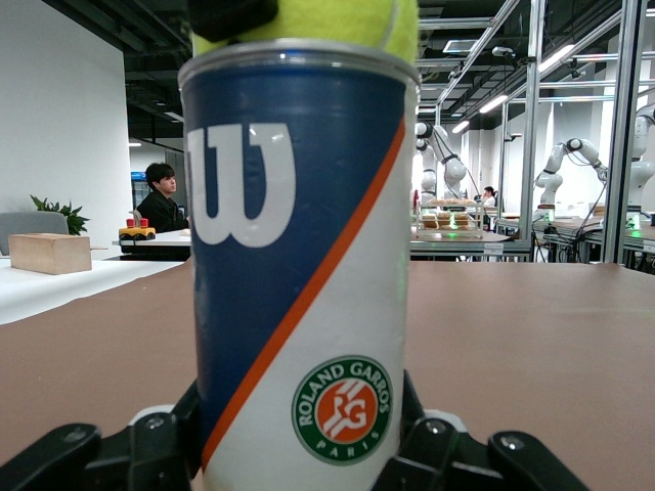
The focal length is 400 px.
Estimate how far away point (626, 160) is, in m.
1.090
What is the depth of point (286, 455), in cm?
10.5
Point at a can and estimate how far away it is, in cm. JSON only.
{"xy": [299, 125], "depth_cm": 9.3}
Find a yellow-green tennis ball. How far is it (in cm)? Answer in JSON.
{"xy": [383, 25], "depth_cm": 9.5}
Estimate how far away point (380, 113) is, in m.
0.098
